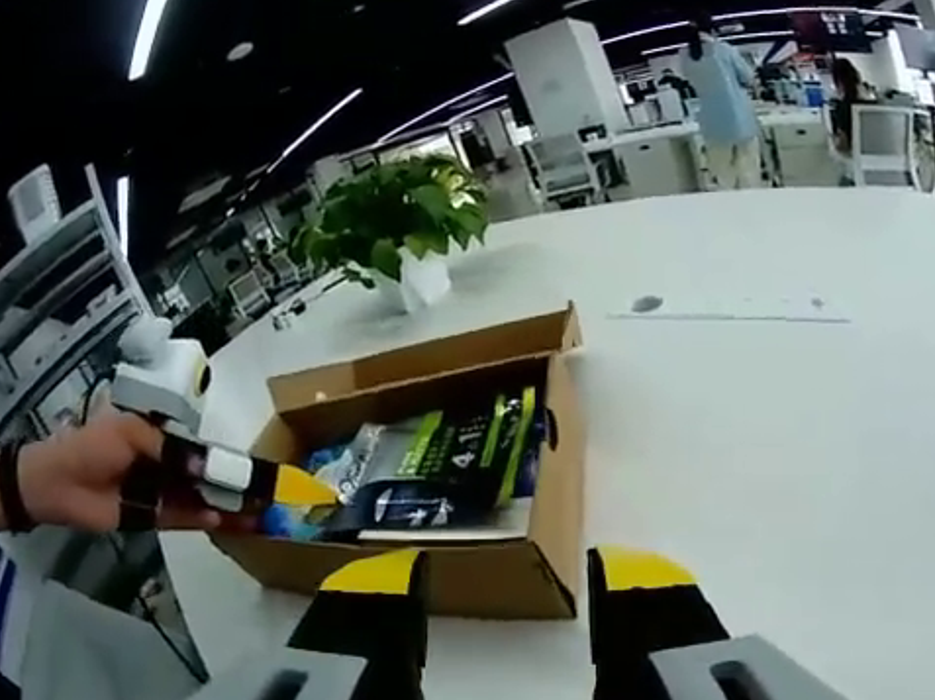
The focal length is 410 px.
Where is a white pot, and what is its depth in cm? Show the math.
Pixel: (422, 285)
Edge pixels: (389, 300), (441, 256)
Apparent size = √((441 − 389)² + (300 − 256)²) = 68 px
True size ≈ 13.3 cm
Distance from the camera = focal length × true size / apparent size = 410 × 13.3 / 68 = 80.2 cm
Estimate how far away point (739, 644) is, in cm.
5.3
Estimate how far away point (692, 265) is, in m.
0.534
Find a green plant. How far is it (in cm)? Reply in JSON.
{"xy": [422, 202], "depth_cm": 61.2}
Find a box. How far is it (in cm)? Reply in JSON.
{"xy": [528, 575], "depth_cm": 18.4}
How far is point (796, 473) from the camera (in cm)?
22.4
